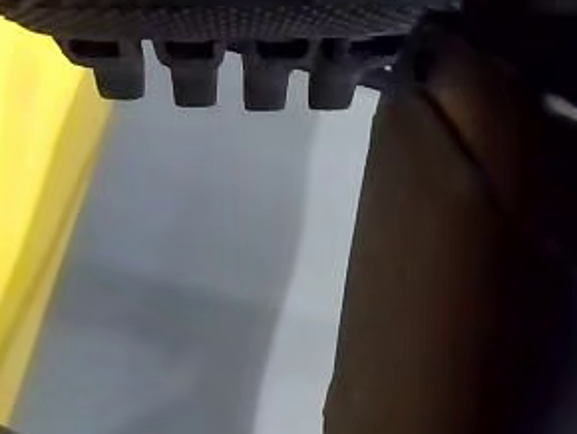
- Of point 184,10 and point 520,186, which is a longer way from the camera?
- Point 184,10.
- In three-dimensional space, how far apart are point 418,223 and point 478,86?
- About 1.5 centimetres.
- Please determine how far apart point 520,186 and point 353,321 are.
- About 3.2 centimetres.
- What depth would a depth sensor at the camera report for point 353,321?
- About 7.5 centimetres.
